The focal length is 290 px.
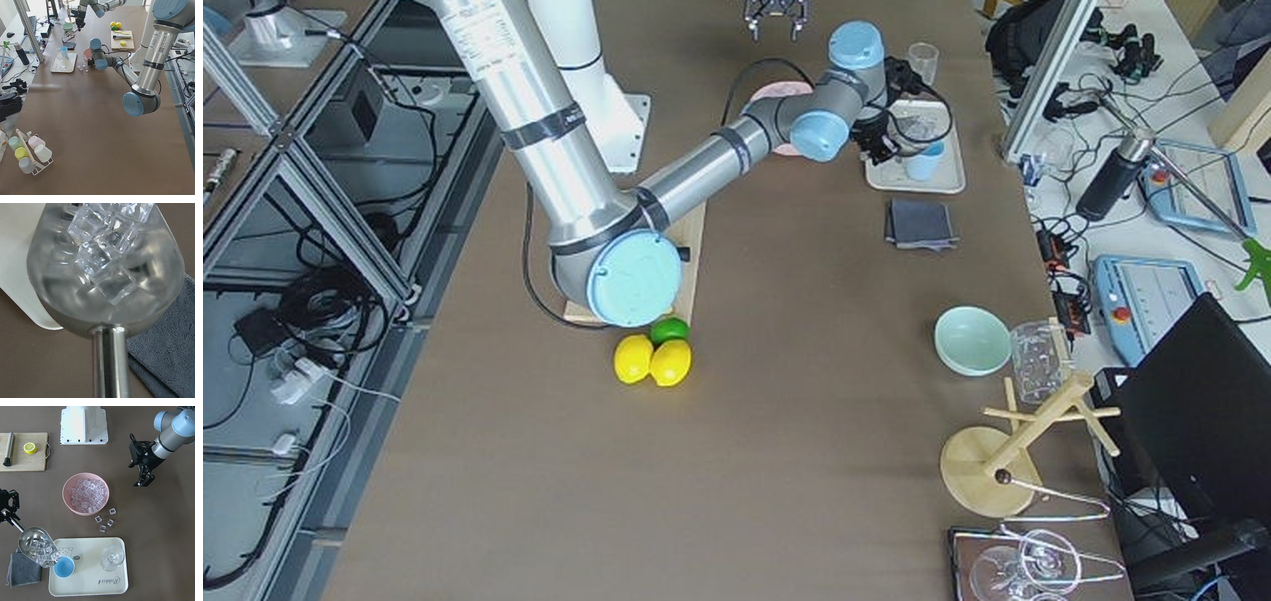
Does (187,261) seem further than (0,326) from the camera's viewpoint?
Yes

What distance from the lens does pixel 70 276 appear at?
141 mm

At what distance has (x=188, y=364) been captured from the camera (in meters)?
0.33

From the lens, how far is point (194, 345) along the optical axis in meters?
0.34

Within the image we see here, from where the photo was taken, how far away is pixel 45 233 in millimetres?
155

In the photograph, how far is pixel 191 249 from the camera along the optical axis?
1.267 ft

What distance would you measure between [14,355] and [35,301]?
6.8cm

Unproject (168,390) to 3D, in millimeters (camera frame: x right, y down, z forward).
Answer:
(77, 97, 328)

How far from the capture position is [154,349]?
0.34m

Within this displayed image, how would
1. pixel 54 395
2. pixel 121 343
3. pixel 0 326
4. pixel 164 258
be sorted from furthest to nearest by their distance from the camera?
pixel 0 326, pixel 54 395, pixel 164 258, pixel 121 343

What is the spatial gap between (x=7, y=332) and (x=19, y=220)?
15.6 centimetres

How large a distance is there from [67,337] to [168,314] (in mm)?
121

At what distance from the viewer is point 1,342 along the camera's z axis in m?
0.35

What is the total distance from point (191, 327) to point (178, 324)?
1.5 cm

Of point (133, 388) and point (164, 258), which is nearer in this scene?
point (164, 258)

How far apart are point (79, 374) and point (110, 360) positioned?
0.23m

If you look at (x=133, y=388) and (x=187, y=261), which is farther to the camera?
(x=187, y=261)

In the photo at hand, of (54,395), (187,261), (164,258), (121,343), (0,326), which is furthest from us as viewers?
(187,261)

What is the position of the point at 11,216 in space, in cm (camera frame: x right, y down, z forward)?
(-12.0, -11.7, 39.9)

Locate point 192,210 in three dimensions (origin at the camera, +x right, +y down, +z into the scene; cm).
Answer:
(13.2, -12.5, 40.4)

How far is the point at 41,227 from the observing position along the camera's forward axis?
15.7 centimetres

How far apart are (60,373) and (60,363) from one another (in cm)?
1.1

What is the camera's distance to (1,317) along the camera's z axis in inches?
14.06
